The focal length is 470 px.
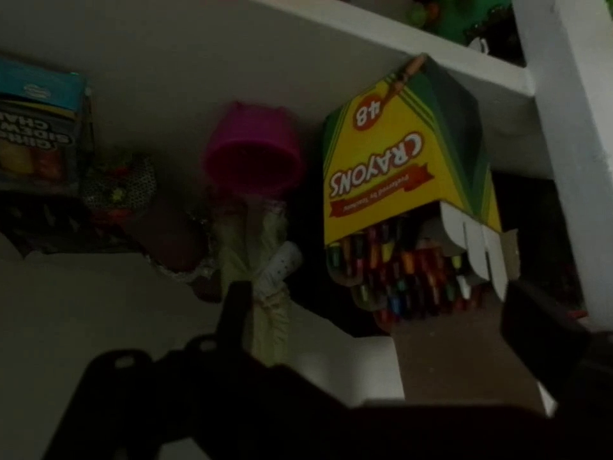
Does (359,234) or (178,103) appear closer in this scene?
(359,234)

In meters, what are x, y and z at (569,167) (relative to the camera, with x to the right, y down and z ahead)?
(0.132, -0.031, 0.239)

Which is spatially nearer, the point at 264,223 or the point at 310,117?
the point at 310,117

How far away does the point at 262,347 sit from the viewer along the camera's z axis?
1.067ft

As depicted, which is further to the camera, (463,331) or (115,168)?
(115,168)

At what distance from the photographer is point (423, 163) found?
21.7 cm

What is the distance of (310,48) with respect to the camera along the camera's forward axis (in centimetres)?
23.5

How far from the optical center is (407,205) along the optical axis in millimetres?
217

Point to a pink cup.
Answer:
[254,149]

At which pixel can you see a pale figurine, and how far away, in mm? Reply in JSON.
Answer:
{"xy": [269, 319], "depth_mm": 329}

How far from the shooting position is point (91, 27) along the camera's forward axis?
22.0 centimetres

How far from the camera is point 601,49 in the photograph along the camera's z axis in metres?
0.259

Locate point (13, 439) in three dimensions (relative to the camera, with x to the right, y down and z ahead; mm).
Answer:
(-275, 196, 430)

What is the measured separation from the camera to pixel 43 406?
1.469 ft

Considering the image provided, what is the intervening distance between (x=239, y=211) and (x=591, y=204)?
0.235 m

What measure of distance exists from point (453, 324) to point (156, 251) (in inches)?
8.49

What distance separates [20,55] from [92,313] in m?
0.325

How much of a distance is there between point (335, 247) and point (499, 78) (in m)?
0.130

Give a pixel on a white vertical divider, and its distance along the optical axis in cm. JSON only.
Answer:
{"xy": [603, 159], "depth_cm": 22.3}

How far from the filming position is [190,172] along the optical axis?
0.333 metres
